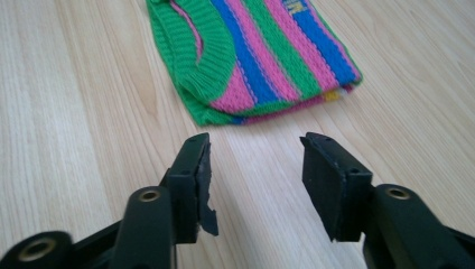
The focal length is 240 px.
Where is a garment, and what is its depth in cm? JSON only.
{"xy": [259, 63], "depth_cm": 17.4}
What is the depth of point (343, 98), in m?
0.20
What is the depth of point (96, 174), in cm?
13.9
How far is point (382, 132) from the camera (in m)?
0.19
